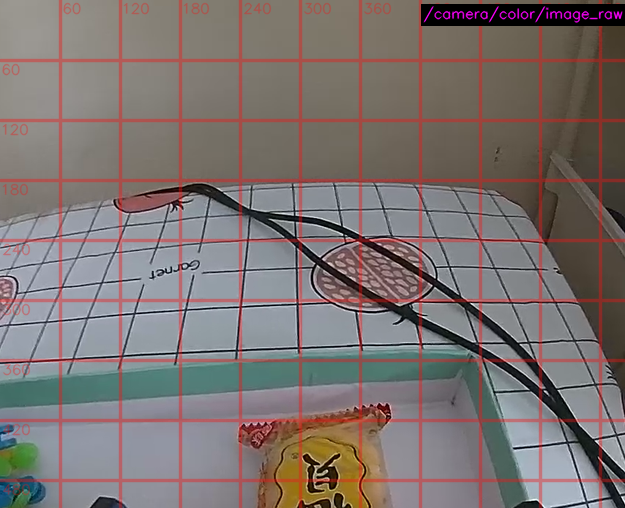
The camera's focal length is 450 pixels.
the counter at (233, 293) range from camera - 9.4 inches
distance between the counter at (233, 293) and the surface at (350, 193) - 4.8 inches
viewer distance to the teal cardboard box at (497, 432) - 5.5 inches
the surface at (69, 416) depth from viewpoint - 6.5 inches
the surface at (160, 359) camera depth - 8.0 inches
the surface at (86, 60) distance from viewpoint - 13.3 inches
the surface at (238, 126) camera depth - 15.3 inches
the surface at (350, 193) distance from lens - 12.5 inches
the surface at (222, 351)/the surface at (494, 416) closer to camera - the surface at (494, 416)
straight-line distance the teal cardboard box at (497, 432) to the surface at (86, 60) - 16.0 inches
